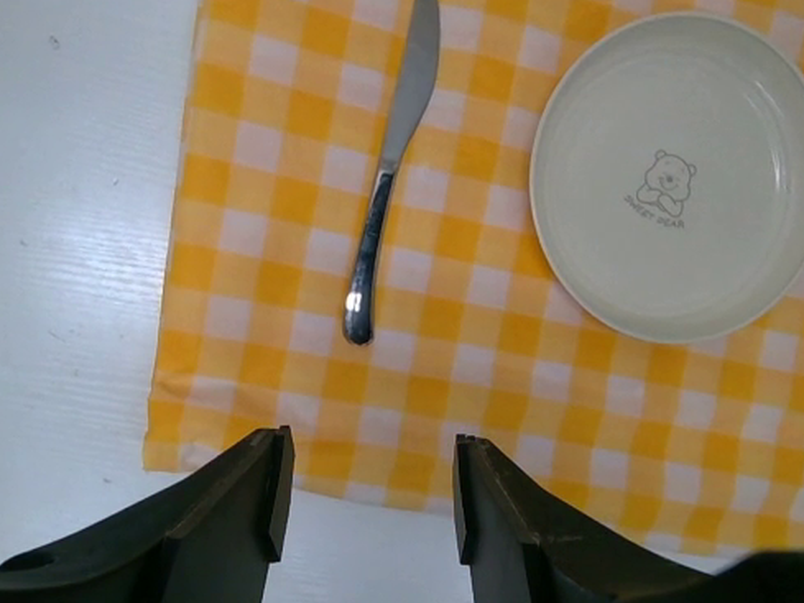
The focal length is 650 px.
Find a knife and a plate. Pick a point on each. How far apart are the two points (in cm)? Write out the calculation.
Knife: at (418, 69), depth: about 38.5 cm
Plate: at (681, 196), depth: about 41.4 cm
Offset in the image plane: about 18.4 cm
Depth offset = 41.4 - 38.5 = 2.9 cm
Total distance = sqrt(offset in the image plane^2 + depth offset^2) = sqrt(18.4^2 + 2.9^2) = 18.6 cm
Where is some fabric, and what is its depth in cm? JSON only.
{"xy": [768, 434], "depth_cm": 44.0}
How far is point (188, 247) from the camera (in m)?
0.372
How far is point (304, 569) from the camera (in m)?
0.418
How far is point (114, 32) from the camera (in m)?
0.365
